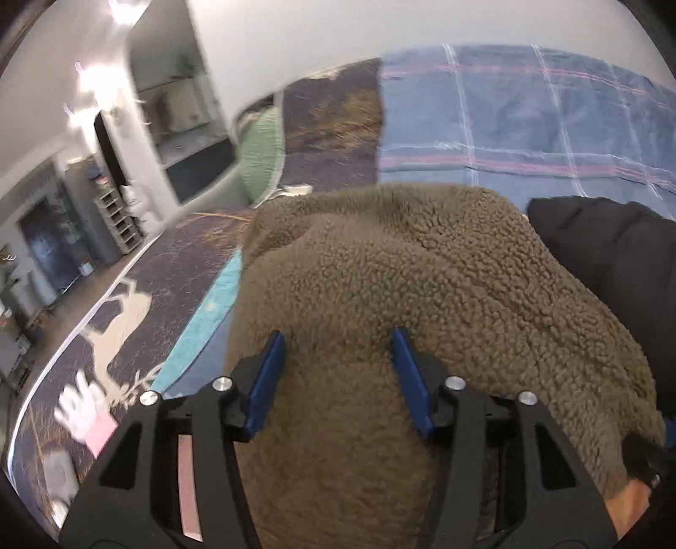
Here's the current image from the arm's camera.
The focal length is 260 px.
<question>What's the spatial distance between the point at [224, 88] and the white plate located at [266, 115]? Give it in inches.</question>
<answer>I don't see a white plate.</answer>
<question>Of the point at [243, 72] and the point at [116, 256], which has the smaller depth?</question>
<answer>The point at [243, 72].</answer>
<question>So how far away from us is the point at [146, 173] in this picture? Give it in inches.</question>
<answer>75.1 inches.</answer>
